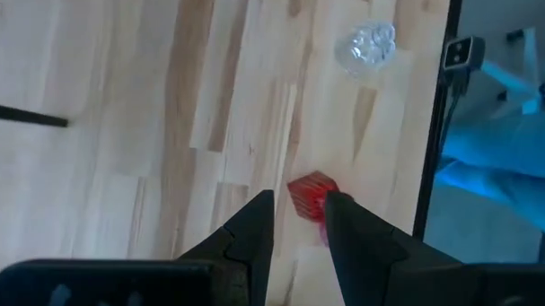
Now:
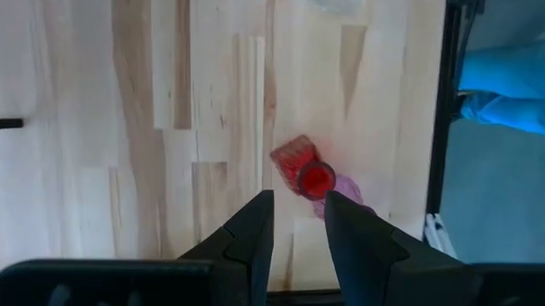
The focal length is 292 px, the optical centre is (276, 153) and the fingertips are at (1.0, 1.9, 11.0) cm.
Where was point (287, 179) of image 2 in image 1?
[300, 207]
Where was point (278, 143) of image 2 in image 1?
[296, 175]
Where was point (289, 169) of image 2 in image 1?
[303, 198]
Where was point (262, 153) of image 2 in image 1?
[281, 182]
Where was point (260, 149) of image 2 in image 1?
[280, 178]
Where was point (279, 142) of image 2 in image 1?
[296, 175]
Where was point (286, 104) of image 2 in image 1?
[307, 143]
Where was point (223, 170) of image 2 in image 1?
[243, 193]
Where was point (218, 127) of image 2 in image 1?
[246, 154]
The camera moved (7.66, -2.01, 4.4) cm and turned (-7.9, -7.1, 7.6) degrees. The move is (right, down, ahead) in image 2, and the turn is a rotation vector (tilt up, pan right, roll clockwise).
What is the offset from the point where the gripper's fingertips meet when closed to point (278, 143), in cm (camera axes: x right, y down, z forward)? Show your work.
In image 1: (296, 175)
Lens distortion: small
With the camera's turn undone = (296, 175) rotated by (7.9, 7.1, -7.6) degrees = (333, 129)
Disparity in x = 333 - 278 = 55 px
Pixels from centre = 333 - 276 = 57 px
Depth = (focal length × move right - pixels from centre × move ahead) / disparity = (292 × 7.66 - 57 × 4.4) / 55 = (2236.72 - 250.8) / 55 = 1985.92 / 55 = 36.1 cm
Right of the camera = (x - centre x) × depth / focal length = (278 - 276) × 36.1 / 292 = 0.2 cm
Down from the camera = (y - centre y) × depth / focal length = (143 - 153) × 36.1 / 292 = -1.2 cm
From the fingertips = (right, down, depth) - fingertips = (0.2, -1.2, 36.1) - (1.0, 1.9, 11.0) = (-0.8, -3.1, 25.1) cm
Would the fingertips close on that exact spot? no
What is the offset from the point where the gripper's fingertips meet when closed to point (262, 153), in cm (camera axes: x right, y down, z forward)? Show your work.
In image 1: (281, 182)
Lens distortion: small
With the camera's turn undone = (281, 182) rotated by (7.9, 7.1, -7.6) degrees = (318, 138)
Disparity in x = 318 - 262 = 56 px
Pixels from centre = 318 - 276 = 42 px
Depth = (focal length × move right - pixels from centre × move ahead) / disparity = (292 × 7.66 - 42 × 4.4) / 56 = (2236.72 - 184.8) / 56 = 2051.92 / 56 = 36.6 cm
Right of the camera = (x - centre x) × depth / focal length = (262 - 276) × 36.6 / 292 = -1.8 cm
Down from the camera = (y - centre y) × depth / focal length = (153 - 153) × 36.6 / 292 = 0.0 cm
From the fingertips = (right, down, depth) - fingertips = (-1.8, 0.0, 36.6) - (1.0, 1.9, 11.0) = (-2.8, -1.9, 25.6) cm
Would the fingertips close on that exact spot? no
